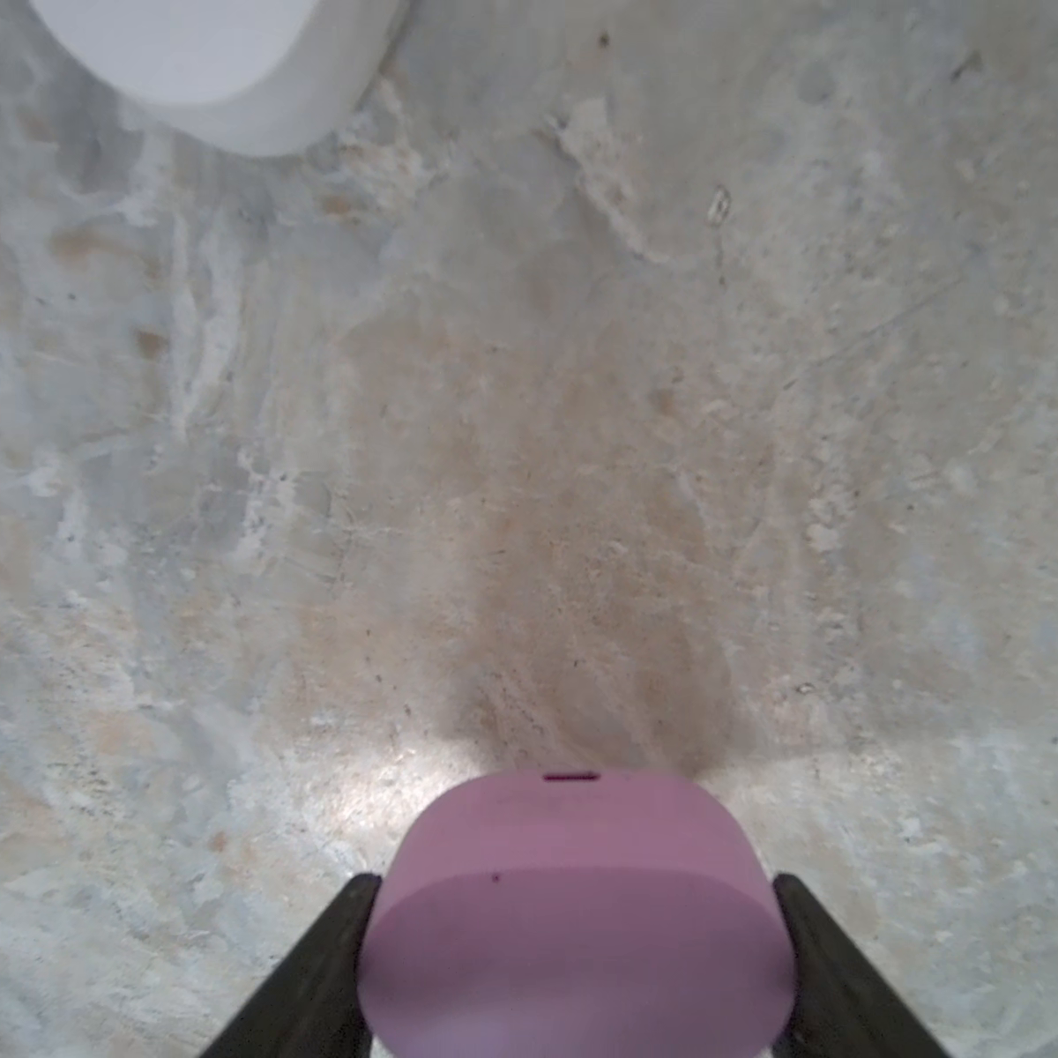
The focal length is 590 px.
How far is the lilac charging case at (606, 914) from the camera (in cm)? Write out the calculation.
Actual span ≈ 5.3 cm
Edges: (371, 914), (780, 914)
Span in pixels = 780 - 371 = 409 px
Depth = focal length · actual span / span in pixels = 590 · 5.3 / 409 = 7.6 cm
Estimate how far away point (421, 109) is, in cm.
9.0
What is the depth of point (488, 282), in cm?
9.6
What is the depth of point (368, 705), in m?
0.117
